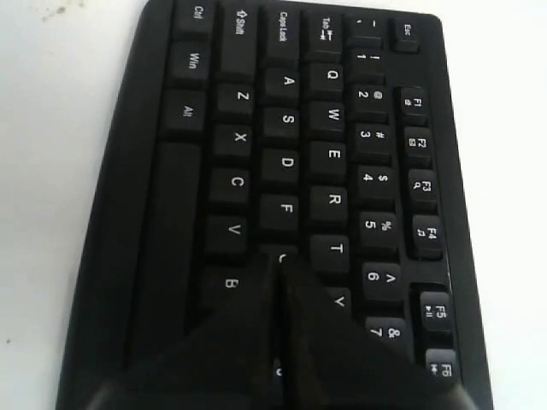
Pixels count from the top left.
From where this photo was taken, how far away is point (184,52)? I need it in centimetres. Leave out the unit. 17.9
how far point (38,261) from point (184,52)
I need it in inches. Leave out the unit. 4.0
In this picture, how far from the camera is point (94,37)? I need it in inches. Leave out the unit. 7.8
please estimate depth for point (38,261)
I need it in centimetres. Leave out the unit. 16.1
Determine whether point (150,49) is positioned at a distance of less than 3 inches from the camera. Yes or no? No.
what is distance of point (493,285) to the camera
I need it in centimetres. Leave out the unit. 18.1
